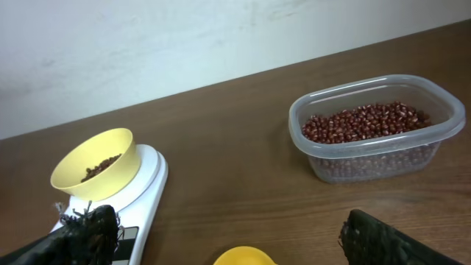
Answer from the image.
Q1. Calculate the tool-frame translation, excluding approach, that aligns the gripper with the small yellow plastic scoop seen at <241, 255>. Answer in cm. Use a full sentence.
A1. The alignment correction needed for the small yellow plastic scoop seen at <241, 255> in gripper coordinates is 0.6cm right and 11.9cm down.

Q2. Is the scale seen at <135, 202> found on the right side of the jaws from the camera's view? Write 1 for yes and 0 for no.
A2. 0

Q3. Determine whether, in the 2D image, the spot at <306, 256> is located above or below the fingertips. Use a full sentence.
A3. The spot at <306, 256> appears below the fingertips in the 2D image.

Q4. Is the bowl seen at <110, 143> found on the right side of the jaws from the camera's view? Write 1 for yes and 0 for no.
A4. 0

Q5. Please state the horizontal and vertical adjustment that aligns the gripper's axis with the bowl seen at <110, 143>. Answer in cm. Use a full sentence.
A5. The in-plane displacement from the gripper axis to the bowl seen at <110, 143> amounts to 20.1cm left and 10.7cm down.

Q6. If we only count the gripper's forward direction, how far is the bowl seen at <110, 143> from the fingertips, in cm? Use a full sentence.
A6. The approach depth from the fingertips to the bowl seen at <110, 143> is about 27.1cm.

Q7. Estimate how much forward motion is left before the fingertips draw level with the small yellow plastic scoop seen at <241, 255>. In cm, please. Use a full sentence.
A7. Only counting the approach direction, the small yellow plastic scoop seen at <241, 255> is forward of the fingertip plane by 7.8cm.

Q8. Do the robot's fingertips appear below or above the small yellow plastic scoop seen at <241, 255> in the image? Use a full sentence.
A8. The robot's fingertips appear above the small yellow plastic scoop seen at <241, 255> in the image.

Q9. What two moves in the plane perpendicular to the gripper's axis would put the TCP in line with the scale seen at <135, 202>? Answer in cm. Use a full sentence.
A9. The in-plane displacement from the gripper axis to the scale seen at <135, 202> amounts to 13.5cm left and 15.1cm down.

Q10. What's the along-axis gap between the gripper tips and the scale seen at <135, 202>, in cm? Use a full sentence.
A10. The approach-axis offset between the TCP and the scale seen at <135, 202> is 18.3cm.

